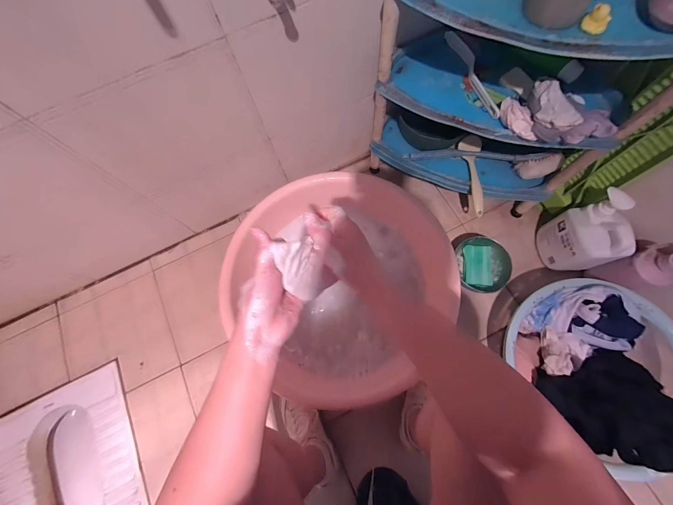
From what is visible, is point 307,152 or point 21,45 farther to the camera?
point 307,152

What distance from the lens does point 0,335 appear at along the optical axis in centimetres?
81.9

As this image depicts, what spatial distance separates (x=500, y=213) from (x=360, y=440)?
75.9 centimetres

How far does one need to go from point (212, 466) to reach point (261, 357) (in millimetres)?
101

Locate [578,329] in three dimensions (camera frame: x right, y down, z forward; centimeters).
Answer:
(55.8, 17.8, 65.4)

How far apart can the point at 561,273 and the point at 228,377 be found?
0.86 metres

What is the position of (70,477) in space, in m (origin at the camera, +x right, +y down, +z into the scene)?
(-0.729, 0.617, 0.777)

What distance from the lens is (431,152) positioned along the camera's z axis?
2.455ft

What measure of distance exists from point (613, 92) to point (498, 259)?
0.41 metres

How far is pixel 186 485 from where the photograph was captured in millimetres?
250

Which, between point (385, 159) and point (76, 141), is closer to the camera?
point (76, 141)

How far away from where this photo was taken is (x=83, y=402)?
0.77 metres

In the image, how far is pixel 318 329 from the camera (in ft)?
2.35

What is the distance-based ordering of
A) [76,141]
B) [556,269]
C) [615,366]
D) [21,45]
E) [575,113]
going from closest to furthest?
[21,45] < [575,113] < [76,141] < [615,366] < [556,269]

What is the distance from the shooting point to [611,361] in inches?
24.36

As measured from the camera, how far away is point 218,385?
0.28 metres

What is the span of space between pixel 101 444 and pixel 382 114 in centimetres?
109.4

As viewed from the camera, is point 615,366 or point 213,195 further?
point 213,195

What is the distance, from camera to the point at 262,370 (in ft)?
0.95

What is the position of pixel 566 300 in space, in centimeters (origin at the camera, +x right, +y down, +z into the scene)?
(52.8, 11.0, 65.0)

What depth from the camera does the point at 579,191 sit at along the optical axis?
0.72 metres

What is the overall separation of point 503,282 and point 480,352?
52.6 centimetres

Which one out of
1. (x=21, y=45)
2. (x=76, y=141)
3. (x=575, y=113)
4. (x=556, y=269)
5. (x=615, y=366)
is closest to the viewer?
(x=21, y=45)
